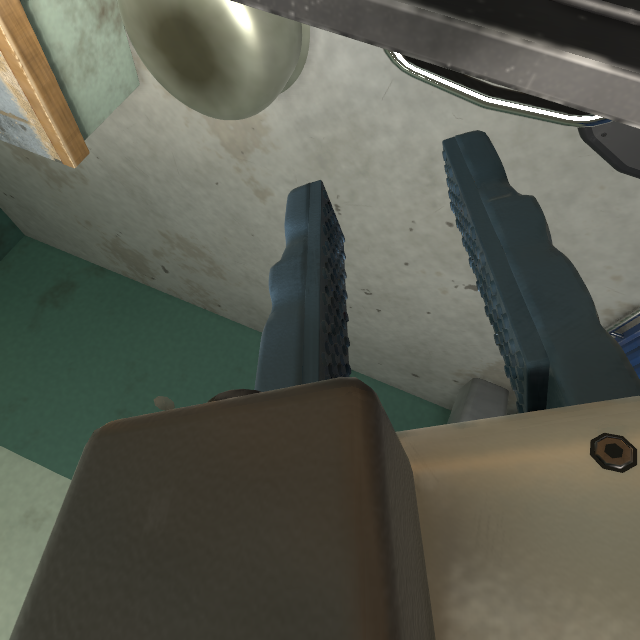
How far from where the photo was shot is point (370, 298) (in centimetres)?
195.3

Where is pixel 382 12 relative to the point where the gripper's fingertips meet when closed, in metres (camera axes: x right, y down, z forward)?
(0.017, -0.073, 0.016)

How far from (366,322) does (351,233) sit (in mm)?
651

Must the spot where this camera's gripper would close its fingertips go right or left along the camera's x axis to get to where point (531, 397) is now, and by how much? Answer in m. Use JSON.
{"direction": "right", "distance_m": 0.032}

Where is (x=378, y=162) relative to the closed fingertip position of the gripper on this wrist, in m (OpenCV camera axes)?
(0.173, -0.444, 1.156)

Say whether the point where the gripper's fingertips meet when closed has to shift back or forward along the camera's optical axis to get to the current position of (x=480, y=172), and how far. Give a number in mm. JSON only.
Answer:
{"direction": "back", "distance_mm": 31}

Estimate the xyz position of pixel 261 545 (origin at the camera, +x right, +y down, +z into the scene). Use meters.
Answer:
(-0.004, 0.016, 0.031)

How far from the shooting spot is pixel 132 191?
1985 millimetres

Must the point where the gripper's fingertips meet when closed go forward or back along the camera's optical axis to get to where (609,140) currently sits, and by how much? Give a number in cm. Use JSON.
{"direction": "forward", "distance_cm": 61.4}

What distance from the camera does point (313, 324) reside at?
0.088 metres

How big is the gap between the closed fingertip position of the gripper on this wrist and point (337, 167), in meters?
1.320

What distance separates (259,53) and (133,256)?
1968 mm

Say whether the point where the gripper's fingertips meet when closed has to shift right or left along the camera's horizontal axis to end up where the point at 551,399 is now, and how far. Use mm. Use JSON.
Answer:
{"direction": "right", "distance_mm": 34}

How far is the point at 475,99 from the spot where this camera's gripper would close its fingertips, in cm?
13.5

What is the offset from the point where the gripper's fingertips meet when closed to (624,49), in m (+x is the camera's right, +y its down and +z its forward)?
(0.095, -0.054, 0.007)

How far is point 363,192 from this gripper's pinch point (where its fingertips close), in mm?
1349

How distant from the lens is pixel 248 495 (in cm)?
3.3

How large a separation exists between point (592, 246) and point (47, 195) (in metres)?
2.631

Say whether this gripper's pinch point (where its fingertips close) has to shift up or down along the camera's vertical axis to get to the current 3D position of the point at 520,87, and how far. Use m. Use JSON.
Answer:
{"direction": "up", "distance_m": 0.048}

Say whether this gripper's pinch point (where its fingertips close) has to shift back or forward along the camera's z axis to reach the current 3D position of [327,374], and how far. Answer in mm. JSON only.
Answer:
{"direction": "back", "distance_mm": 47}
